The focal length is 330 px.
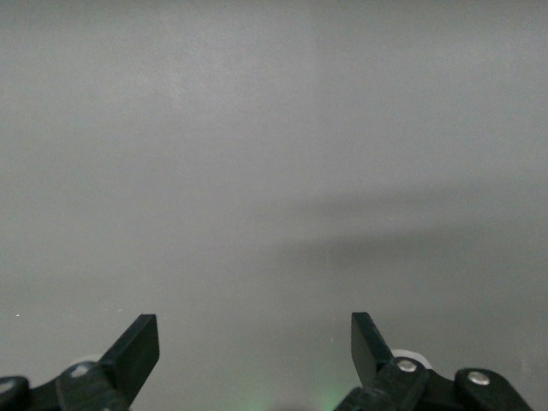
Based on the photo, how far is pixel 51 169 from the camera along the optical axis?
0.54 metres

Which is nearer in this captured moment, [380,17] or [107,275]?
[380,17]

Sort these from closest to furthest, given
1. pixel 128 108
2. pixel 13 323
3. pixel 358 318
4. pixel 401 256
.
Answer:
pixel 358 318 < pixel 128 108 < pixel 401 256 < pixel 13 323

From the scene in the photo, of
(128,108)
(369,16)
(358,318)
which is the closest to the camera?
(358,318)

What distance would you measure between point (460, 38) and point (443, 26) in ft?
0.10

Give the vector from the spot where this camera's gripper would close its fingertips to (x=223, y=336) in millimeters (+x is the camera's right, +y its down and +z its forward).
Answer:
(-87, 173, 448)

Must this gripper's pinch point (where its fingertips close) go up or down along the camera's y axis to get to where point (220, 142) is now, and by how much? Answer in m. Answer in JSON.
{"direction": "up", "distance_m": 0.168}

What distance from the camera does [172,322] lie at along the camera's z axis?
607 millimetres

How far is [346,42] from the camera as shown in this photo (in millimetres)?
487

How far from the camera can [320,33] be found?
48.4cm

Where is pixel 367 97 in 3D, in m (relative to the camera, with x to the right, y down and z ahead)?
(0.139, -0.171, 0.506)

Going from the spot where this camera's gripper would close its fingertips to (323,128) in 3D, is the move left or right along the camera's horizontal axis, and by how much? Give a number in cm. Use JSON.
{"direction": "right", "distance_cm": 8.3}

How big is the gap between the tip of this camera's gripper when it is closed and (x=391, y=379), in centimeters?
8.0

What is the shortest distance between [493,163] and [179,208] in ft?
1.70

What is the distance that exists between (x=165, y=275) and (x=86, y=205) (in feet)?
0.58

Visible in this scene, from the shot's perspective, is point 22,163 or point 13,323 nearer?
point 22,163

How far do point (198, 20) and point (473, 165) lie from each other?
48.0 centimetres

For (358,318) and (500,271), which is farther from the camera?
(500,271)

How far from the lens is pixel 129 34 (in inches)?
19.15

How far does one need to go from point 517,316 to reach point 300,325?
15.54 inches

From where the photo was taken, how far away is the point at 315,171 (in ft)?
1.76

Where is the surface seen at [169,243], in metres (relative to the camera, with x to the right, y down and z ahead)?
(-0.184, 0.059, 0.568)

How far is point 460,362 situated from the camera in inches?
24.60

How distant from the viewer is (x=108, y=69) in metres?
0.50

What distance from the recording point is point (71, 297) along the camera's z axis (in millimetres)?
595

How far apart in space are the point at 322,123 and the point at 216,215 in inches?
8.95

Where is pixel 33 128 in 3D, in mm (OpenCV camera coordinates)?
(-385, -127, 521)
